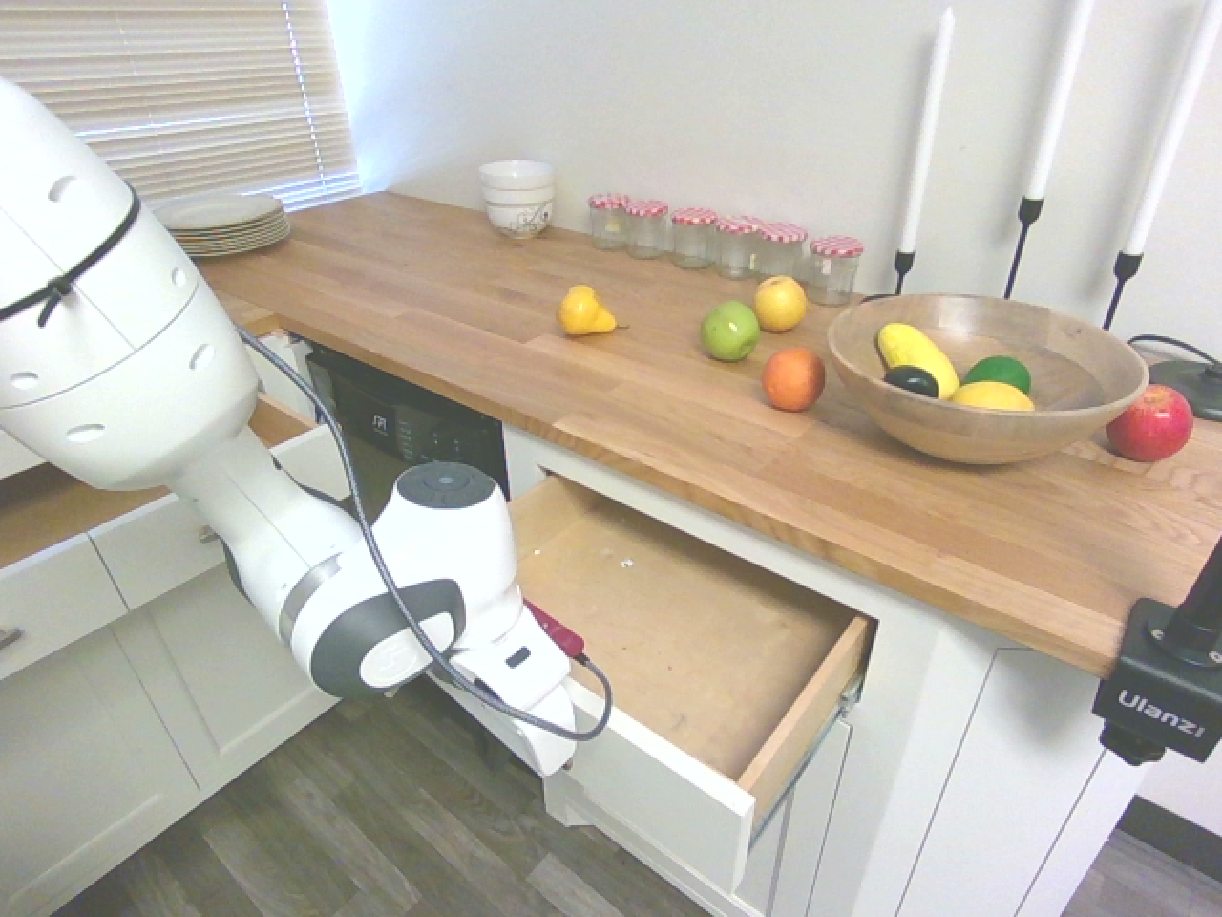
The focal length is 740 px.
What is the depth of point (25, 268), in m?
0.271
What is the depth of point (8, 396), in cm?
29.4
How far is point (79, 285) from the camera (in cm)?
28.4
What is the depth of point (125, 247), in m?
0.297
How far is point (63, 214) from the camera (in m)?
0.277
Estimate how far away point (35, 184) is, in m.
0.269
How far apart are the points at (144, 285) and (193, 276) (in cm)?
3.1
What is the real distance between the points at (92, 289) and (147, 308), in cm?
2.1
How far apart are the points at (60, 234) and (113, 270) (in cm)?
2.1
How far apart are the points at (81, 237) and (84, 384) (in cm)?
5.8
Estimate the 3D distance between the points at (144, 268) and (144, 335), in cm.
2.7
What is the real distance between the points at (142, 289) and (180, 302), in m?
0.018
